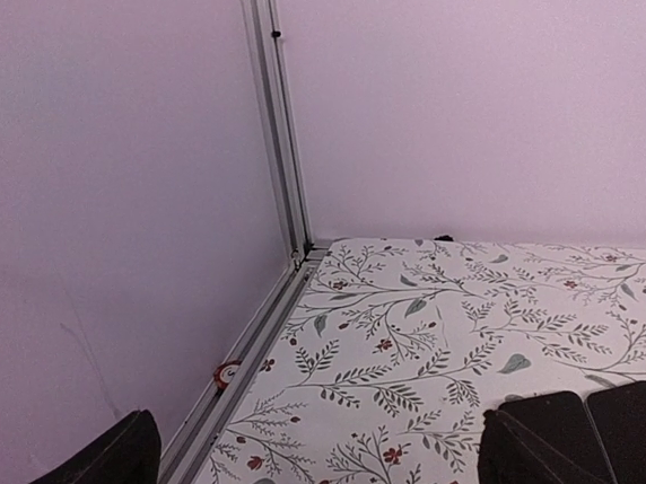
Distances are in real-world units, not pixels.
distance between point <3, 331> and point <409, 385>:
11.3 inches.
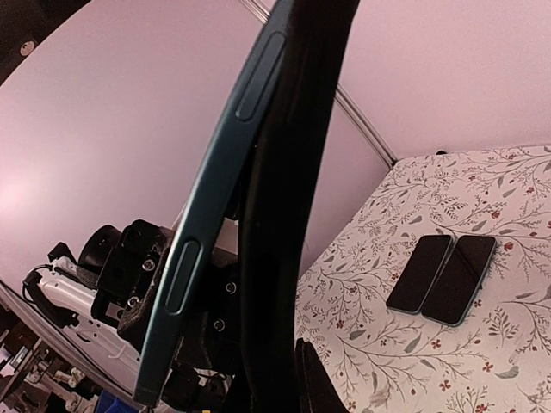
distance between point <198, 41> and point <464, 159>:
27.3 inches.
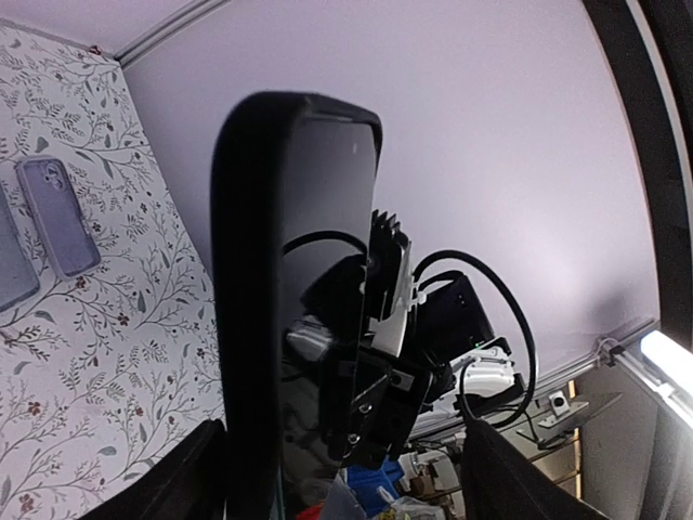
distance between point <449, 222> and point <522, 17>:
17.6 inches.
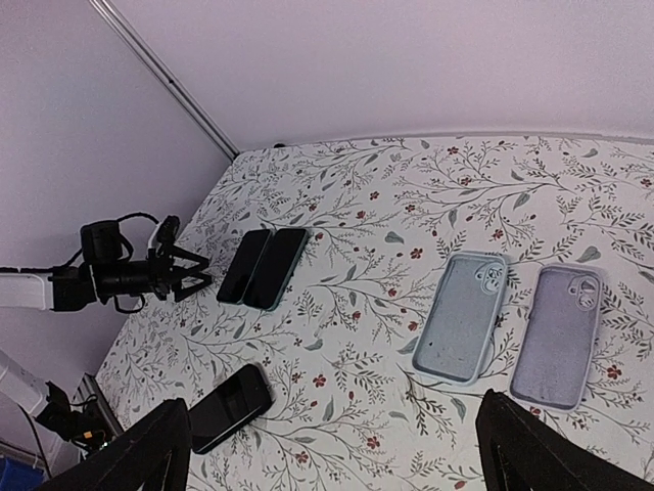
distance between point <395, 239> and point <593, 204>:
10.6 inches.
